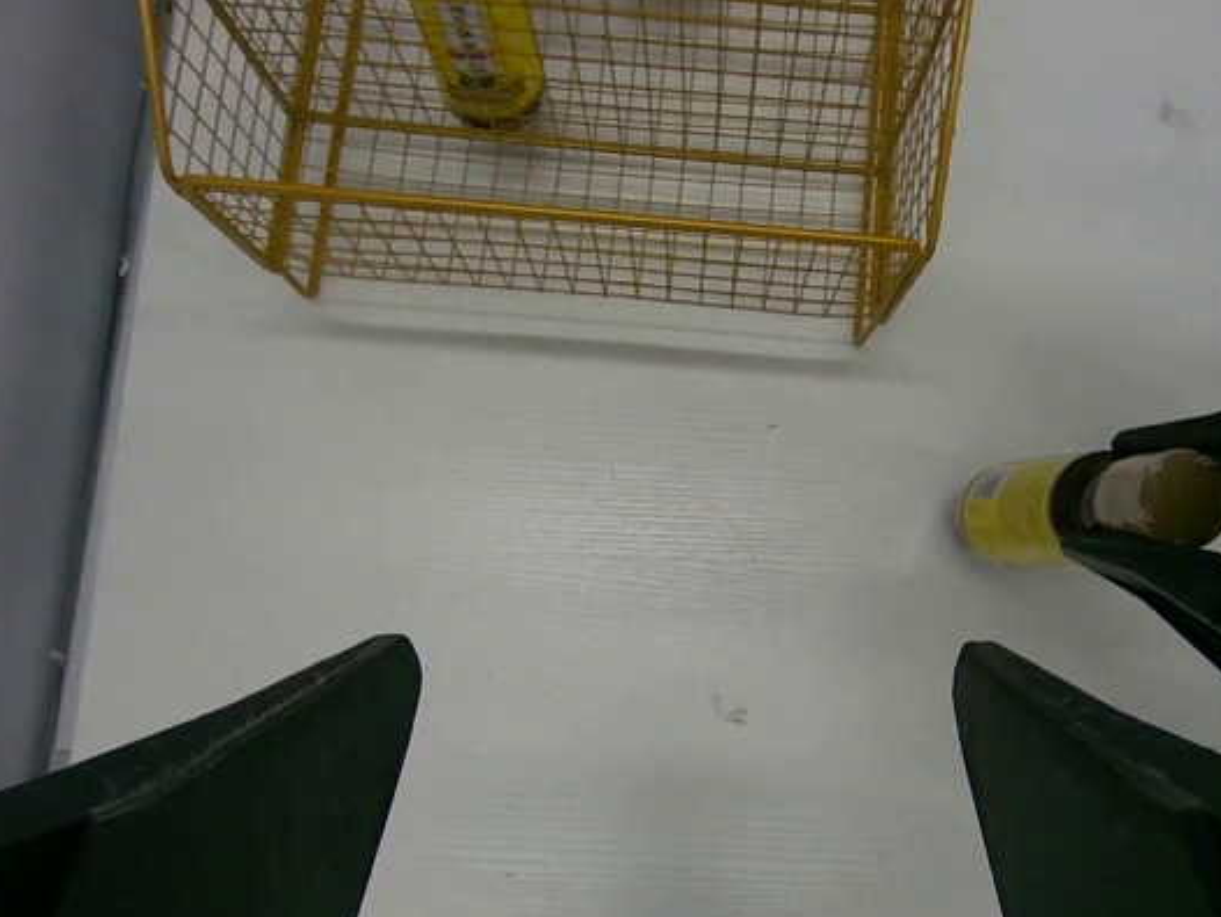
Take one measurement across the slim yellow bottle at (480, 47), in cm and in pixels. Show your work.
True span ~ 3.9 cm
Edges: (434, 62), (534, 31)
Apparent span = sqrt((534 - 434)**2 + (62 - 31)**2) = 105 px
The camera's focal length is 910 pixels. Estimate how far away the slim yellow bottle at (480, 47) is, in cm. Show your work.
Distance from the camera = focal length * true span / apparent span = 910 * 3.9 / 105 = 33.8 cm
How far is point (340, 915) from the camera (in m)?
0.120
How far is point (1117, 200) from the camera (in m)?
0.425
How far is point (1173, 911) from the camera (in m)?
0.078
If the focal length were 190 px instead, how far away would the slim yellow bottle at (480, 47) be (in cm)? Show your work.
Distance from the camera = focal length * true span / apparent span = 190 * 3.9 / 105 = 7.1 cm
